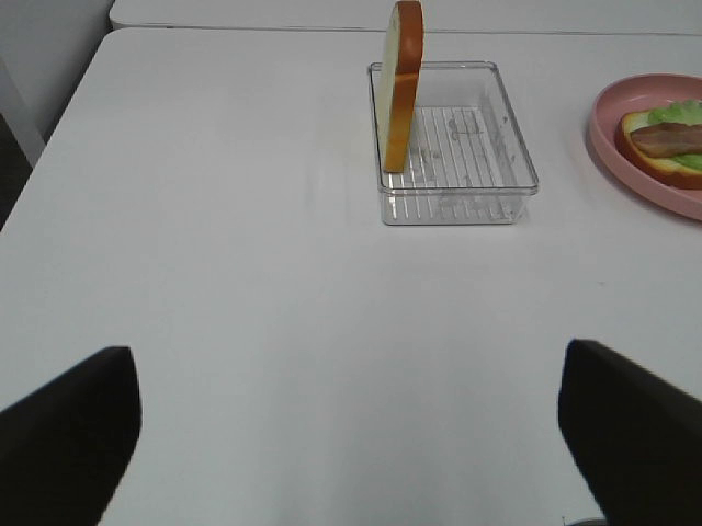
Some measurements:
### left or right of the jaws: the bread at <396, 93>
right

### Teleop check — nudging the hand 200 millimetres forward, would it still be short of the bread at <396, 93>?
yes

